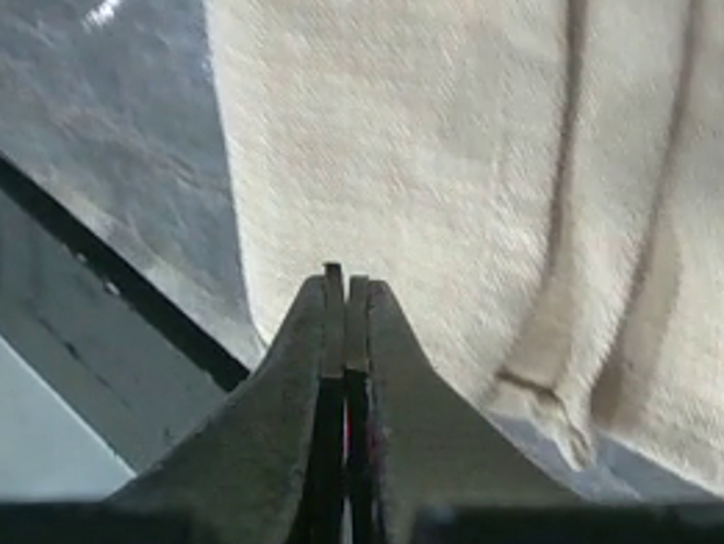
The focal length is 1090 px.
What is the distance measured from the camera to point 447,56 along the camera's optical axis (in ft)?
0.526

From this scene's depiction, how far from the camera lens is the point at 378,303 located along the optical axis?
13.5 cm

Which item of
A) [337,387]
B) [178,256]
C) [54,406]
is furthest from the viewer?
[54,406]

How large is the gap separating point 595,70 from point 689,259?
3.4 centimetres

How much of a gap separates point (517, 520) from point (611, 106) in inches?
4.97

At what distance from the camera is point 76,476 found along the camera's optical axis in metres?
0.534

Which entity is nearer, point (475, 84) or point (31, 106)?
point (475, 84)

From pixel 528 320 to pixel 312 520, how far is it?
0.362ft

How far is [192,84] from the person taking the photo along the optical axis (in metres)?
0.247

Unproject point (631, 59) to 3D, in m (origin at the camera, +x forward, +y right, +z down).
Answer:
(0.148, 0.037, -0.029)

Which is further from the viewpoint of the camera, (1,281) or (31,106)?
(1,281)

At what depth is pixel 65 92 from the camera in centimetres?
30.3

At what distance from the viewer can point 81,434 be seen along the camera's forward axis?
0.483 meters

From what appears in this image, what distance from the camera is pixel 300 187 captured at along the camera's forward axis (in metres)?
0.189

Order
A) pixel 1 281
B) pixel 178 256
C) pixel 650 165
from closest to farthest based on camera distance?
pixel 650 165 → pixel 178 256 → pixel 1 281

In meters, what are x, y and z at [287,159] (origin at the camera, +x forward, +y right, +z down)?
(0.187, -0.013, -0.020)

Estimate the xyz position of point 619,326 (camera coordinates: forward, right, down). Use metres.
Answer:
(0.175, 0.041, 0.008)

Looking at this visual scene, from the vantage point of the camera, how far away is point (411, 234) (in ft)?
0.594

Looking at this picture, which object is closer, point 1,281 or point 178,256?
point 178,256

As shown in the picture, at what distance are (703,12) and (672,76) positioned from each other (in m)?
0.010

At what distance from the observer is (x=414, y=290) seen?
0.186 meters

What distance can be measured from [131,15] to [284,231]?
0.280ft

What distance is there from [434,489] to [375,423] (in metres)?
0.015
